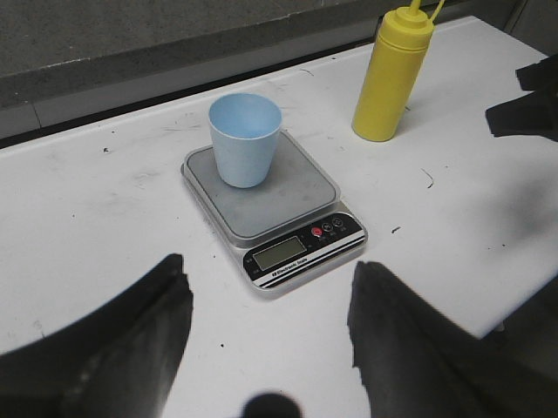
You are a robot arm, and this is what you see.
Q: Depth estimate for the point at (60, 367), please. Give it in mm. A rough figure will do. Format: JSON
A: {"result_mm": 66}
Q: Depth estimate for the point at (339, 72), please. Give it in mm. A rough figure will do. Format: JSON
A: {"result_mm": 734}
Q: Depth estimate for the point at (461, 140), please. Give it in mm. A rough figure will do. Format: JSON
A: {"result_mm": 633}
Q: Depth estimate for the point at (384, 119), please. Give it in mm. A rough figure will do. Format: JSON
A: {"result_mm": 580}
